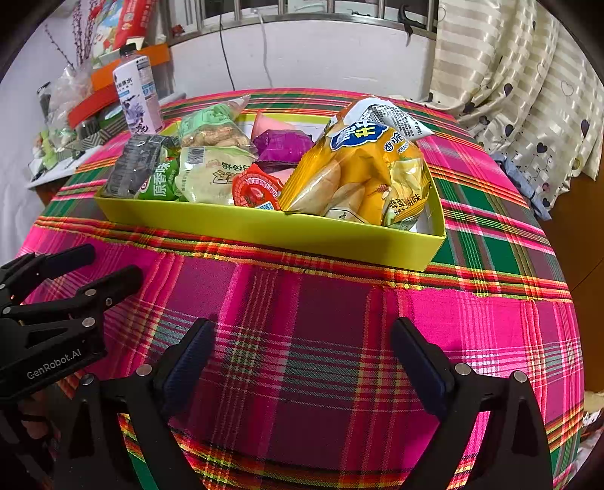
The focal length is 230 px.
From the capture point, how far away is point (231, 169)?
151 millimetres

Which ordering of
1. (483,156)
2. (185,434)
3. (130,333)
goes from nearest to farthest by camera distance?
(185,434)
(130,333)
(483,156)

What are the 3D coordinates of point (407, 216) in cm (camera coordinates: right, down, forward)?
(5.8, -2.2, 11.6)

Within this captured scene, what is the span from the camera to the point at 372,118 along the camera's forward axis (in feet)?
0.496

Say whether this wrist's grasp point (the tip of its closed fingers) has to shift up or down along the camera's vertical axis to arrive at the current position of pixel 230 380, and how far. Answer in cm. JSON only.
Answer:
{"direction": "down", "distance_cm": 2.5}

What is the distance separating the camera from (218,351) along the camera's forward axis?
108 millimetres

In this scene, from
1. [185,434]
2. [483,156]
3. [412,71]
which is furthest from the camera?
[412,71]

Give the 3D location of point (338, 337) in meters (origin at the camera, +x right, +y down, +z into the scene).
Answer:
(0.019, 0.042, 0.112)

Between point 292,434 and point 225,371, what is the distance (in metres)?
0.046

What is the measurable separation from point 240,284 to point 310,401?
76mm

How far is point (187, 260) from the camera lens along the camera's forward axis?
0.466 feet

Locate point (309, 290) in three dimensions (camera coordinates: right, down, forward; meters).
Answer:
(0.004, 0.019, 0.129)

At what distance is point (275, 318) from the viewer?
0.393 feet

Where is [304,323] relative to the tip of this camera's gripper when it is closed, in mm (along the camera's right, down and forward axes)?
(0, -1, -12)

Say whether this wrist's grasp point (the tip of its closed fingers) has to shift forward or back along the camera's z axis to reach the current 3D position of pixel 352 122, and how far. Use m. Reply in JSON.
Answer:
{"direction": "forward", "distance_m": 0.023}

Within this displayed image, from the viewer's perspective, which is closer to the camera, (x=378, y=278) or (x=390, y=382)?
(x=390, y=382)

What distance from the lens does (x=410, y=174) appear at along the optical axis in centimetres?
11.8

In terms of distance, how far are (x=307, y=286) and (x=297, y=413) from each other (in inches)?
2.72

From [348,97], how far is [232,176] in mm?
382

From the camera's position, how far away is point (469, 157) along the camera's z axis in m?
0.247

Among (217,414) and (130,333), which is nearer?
(217,414)

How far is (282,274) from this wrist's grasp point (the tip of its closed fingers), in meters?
0.029

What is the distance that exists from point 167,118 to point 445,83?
2.059 feet

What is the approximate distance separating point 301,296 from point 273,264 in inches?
1.07

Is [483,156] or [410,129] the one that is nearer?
[410,129]

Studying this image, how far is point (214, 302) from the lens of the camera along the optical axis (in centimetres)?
12.5

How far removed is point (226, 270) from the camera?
137mm
